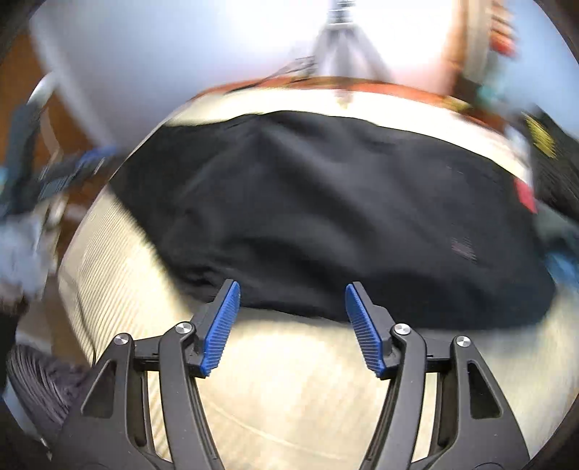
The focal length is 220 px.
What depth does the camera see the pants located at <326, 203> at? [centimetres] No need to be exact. Looks like 19 centimetres.
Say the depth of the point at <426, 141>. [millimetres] Depth: 215 millimetres.
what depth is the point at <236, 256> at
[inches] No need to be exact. Its depth is about 7 inches.
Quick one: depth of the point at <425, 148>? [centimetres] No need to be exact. About 21 centimetres from the camera.
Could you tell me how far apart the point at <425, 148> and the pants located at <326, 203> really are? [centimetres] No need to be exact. 14 centimetres or so.
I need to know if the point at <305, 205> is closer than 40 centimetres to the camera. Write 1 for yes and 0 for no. 1
